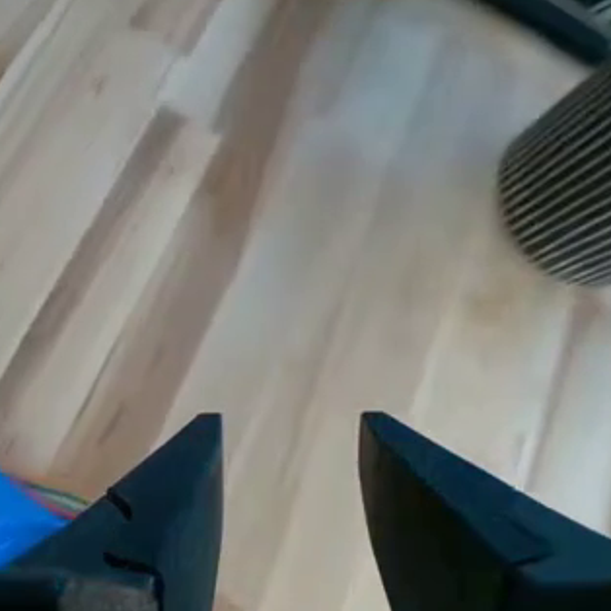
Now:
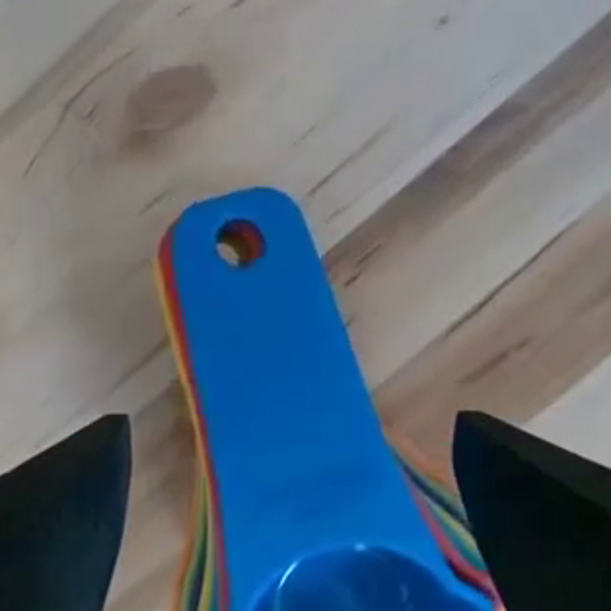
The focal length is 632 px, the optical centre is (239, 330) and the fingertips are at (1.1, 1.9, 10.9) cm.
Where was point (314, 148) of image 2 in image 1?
out of view
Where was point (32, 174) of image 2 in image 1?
out of view
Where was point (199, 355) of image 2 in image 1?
out of view
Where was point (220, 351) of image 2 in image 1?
out of view
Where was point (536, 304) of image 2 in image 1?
[120, 383]
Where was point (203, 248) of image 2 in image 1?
out of view
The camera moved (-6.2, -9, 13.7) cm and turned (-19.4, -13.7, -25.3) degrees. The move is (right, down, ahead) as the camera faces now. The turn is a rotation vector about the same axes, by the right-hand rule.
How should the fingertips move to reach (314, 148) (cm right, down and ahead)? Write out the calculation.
Match in image 1: out of view, so can't triangulate
Estimated depth ~ 19.3 cm
Right of the camera = (x - centre x) * depth / focal length = (314 - 239) * 19.3 / 632 = 2.3 cm
Down from the camera = (y - centre y) * depth / focal length = (148 - 330) * 19.3 / 632 = -5.6 cm
Offset = (right, down, depth) - fingertips = (2.3, -5.6, 19.3) - (1.1, 1.9, 10.9) = (1.2, -7.5, 8.4) cm
Is that point where the fingertips would close? no
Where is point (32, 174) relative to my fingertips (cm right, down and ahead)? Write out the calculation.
Match in image 1: out of view, so can't triangulate
Estimated depth ~ 19.0 cm
Right of the camera = (x - centre x) * depth / focal length = (32 - 239) * 19.0 / 632 = -6.2 cm
Down from the camera = (y - centre y) * depth / focal length = (174 - 330) * 19.0 / 632 = -4.7 cm
Offset = (right, down, depth) - fingertips = (-6.2, -4.7, 19.0) - (1.1, 1.9, 10.9) = (-7.3, -6.6, 8.1) cm
Is that point where the fingertips would close? no
